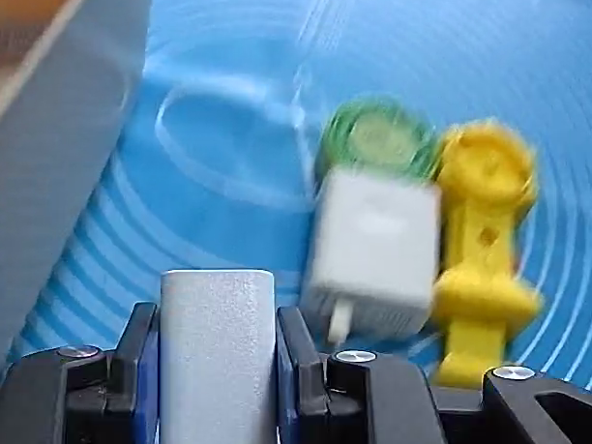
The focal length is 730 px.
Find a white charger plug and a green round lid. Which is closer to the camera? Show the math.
White charger plug: pixel (375, 251), depth ≈ 24.5 cm
Green round lid: pixel (375, 139), depth ≈ 28.7 cm
Depths: 24.5 < 28.7
Closer to the camera: white charger plug
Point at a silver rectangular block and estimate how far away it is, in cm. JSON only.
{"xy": [219, 381], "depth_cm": 11.7}
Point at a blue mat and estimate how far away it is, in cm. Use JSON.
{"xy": [562, 23], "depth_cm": 37.8}
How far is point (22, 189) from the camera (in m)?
0.185
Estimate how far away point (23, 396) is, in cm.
8.4
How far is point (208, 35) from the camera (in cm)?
34.3
